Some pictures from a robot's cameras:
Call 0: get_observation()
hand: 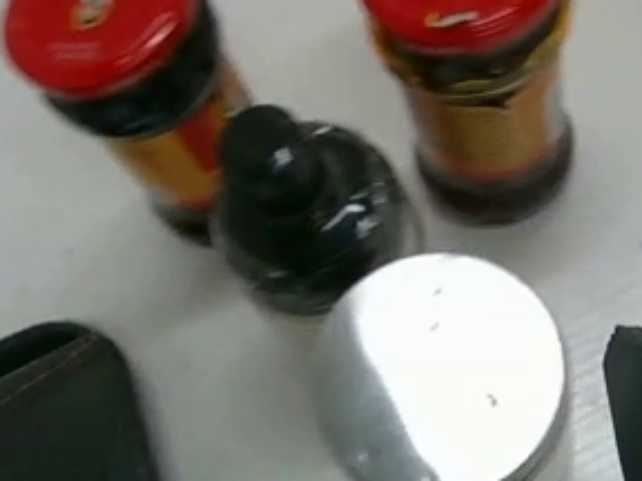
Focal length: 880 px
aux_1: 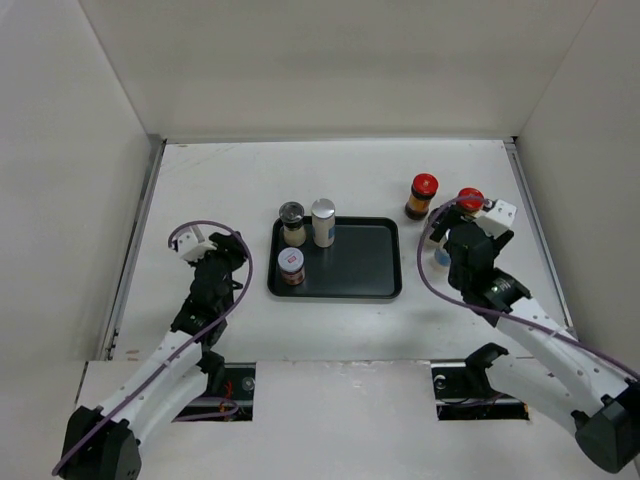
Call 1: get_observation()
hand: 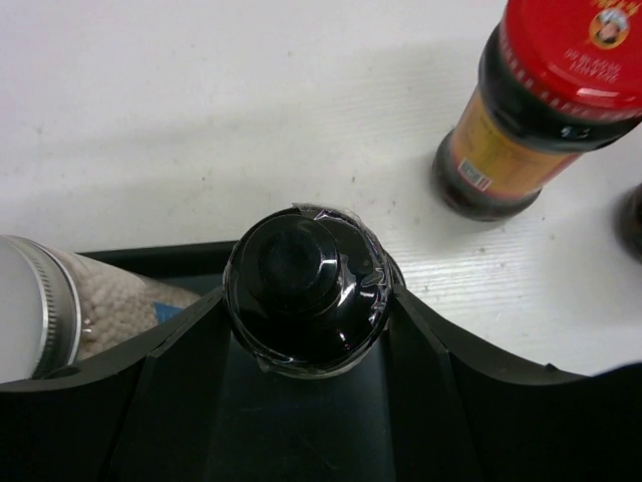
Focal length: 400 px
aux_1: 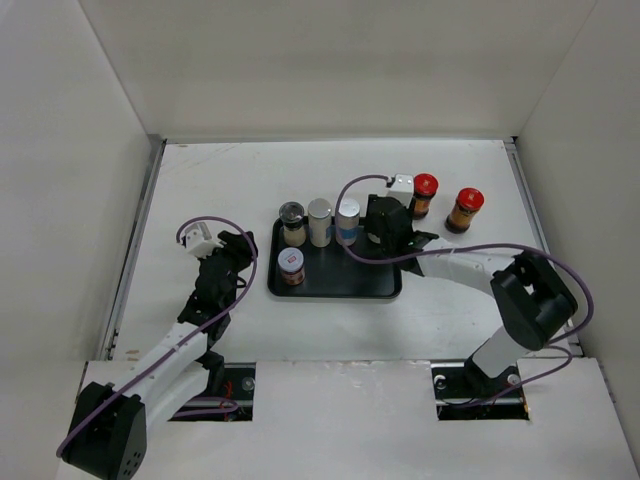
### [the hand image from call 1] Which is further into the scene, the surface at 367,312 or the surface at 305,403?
The surface at 305,403.

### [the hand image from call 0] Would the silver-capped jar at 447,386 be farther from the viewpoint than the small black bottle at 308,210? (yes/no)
No.

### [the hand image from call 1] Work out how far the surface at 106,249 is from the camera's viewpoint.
263 millimeters.

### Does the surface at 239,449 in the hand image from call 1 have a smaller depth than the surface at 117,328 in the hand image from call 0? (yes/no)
Yes.

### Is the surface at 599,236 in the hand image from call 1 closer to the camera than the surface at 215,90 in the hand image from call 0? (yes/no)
Yes.

